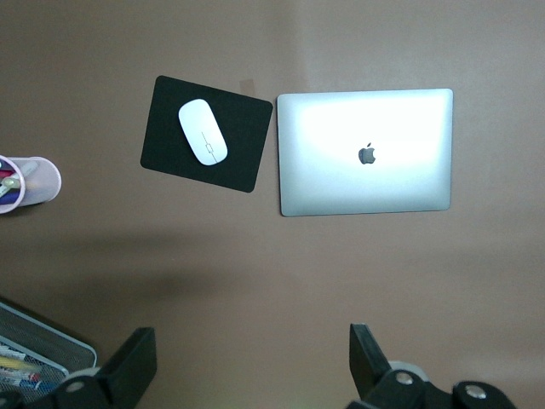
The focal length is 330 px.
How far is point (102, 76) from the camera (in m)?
0.559
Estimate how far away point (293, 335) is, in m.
0.624
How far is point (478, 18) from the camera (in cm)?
55.0
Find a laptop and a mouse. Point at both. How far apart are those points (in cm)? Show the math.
Laptop: at (366, 151), depth ≈ 57.4 cm
Mouse: at (196, 115), depth ≈ 55.0 cm
Gap in the image plane ≈ 29.6 cm
Depth gap = 57.4 - 55.0 = 2.4 cm
Distance = √(gap in the image plane² + depth gap²) = √(29.6² + 2.4²) = 29.7 cm
